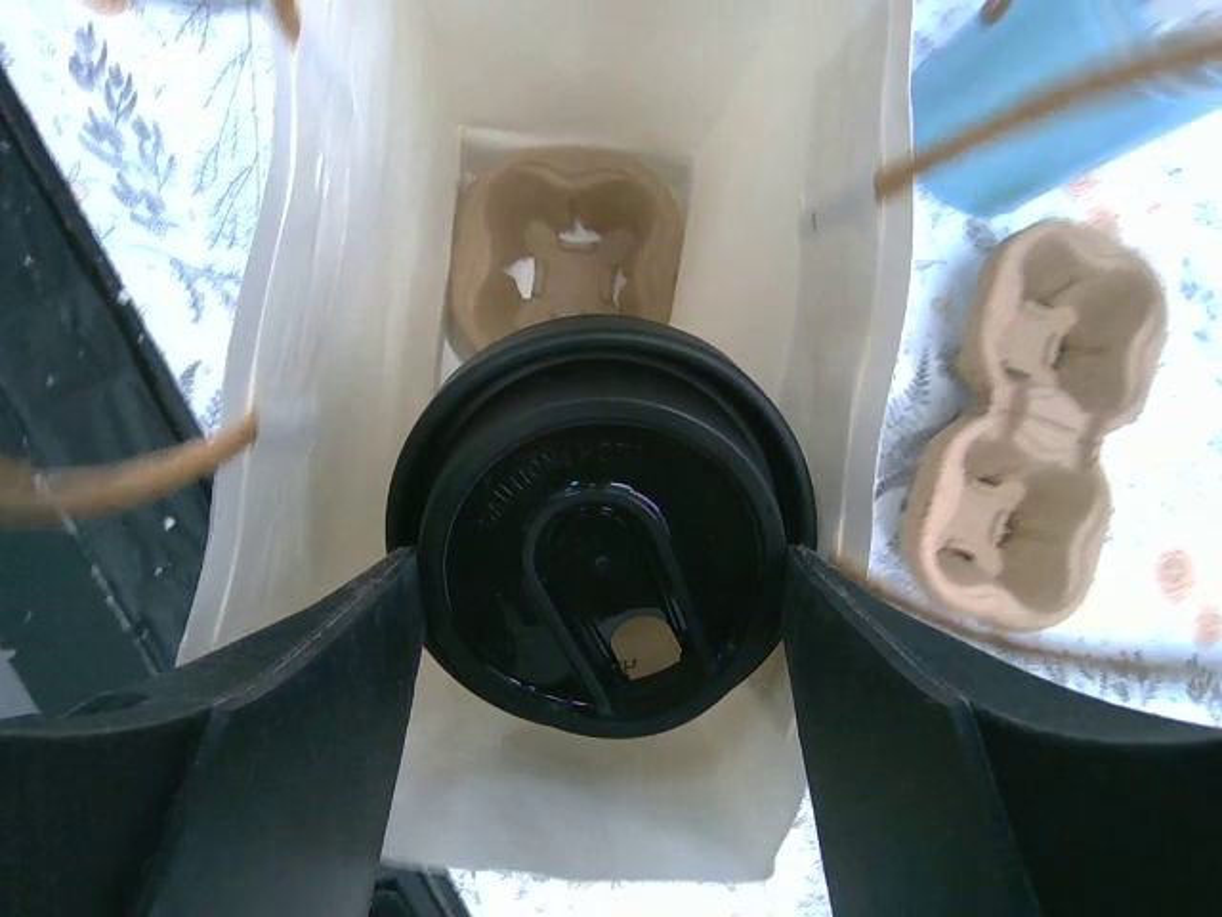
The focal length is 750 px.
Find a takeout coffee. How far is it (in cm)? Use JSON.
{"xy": [602, 526], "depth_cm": 14.2}
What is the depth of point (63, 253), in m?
0.37
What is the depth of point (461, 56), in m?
0.22
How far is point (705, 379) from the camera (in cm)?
14.2
